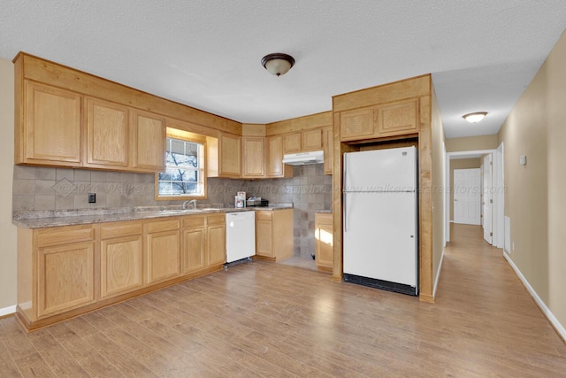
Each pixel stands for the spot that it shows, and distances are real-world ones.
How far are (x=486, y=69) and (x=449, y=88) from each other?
1.65 ft

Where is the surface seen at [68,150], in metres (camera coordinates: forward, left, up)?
(2.68, 2.15, 0.39)

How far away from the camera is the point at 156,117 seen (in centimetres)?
349

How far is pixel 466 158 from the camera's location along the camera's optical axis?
30.3ft

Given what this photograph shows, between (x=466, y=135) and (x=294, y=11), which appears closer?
(x=294, y=11)

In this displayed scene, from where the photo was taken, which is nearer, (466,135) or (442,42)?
(442,42)

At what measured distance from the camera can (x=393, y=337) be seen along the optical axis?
214cm

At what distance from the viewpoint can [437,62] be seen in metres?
2.61

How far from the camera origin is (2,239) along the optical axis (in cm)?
249

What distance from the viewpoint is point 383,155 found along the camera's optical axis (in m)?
3.16

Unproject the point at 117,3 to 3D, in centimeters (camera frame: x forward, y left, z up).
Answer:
(180, 112, 125)

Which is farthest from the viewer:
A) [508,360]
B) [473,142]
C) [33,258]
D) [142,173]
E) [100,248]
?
[473,142]

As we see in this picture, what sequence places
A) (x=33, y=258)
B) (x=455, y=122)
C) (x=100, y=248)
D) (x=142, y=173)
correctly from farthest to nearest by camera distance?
(x=455, y=122)
(x=142, y=173)
(x=100, y=248)
(x=33, y=258)

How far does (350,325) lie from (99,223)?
254cm

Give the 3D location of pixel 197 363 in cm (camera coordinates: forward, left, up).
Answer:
(184, 59, -120)

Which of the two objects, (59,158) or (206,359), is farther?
(59,158)

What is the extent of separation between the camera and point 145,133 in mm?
3359

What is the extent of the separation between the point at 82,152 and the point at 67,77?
2.46 ft

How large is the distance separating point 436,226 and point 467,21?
8.06 feet

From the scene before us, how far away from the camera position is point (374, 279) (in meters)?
3.21

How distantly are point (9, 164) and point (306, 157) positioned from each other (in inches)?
139

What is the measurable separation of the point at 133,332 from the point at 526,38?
4.09m

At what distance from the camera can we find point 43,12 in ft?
6.21
